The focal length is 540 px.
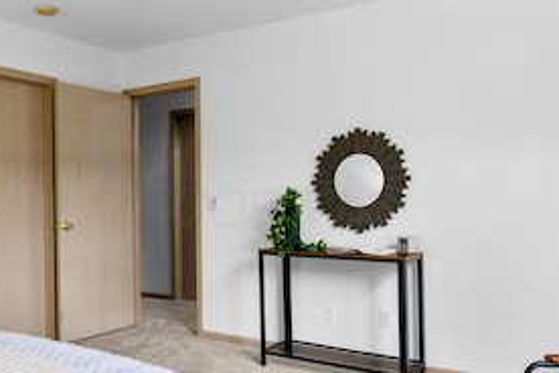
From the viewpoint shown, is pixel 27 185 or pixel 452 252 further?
pixel 27 185

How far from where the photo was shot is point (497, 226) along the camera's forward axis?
10.4 ft

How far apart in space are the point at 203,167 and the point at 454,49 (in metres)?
2.05

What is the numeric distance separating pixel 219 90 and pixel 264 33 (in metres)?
0.55

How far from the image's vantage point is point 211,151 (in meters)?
4.23

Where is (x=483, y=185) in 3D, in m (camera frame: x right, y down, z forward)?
(1.20, 0.00, 3.21)

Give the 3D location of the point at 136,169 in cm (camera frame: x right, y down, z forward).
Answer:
(-126, -14, 468)

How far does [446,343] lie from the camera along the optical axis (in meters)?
3.31

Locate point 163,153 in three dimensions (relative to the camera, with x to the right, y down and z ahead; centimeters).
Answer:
(-132, -37, 600)

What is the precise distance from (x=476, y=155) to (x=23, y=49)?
10.6ft

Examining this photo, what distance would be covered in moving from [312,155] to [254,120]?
22.2 inches

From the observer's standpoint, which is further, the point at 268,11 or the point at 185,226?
the point at 185,226

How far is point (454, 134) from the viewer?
10.8ft

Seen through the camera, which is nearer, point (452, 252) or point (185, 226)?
point (452, 252)

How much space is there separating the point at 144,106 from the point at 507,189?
412 centimetres

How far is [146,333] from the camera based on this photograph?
172 inches

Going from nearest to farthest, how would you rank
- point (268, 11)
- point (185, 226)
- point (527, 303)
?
point (527, 303) → point (268, 11) → point (185, 226)

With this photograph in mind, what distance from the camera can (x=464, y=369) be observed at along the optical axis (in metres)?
3.25

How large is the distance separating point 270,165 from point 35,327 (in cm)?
217

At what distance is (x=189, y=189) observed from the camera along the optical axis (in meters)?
5.96

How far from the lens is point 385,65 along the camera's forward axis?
3.54 m

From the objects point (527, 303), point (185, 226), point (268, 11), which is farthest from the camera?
point (185, 226)

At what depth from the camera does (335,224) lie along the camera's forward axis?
368 centimetres
